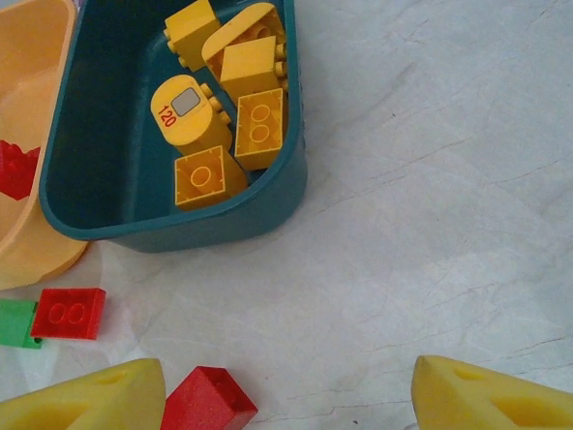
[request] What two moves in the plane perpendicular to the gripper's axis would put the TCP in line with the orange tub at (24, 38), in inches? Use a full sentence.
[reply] In the gripper frame, pointing the fingers straight at the orange tub at (24, 38) calls for a shift of 9.2 inches to the left and 3.2 inches up.
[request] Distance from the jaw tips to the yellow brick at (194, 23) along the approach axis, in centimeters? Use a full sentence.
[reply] For the fingertips to be even with the yellow brick at (194, 23), the arm must advance 26.2 centimeters.
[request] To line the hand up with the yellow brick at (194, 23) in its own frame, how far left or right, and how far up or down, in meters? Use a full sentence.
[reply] Aligning the claw with the yellow brick at (194, 23) in the gripper's own frame takes 0.069 meters to the left and 0.089 meters up.
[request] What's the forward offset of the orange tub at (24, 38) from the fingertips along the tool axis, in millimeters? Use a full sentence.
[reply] Measured along the approach axis, the fingertips are short of the orange tub at (24, 38) by 314 millimeters.
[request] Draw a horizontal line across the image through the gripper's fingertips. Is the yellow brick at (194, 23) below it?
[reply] No.
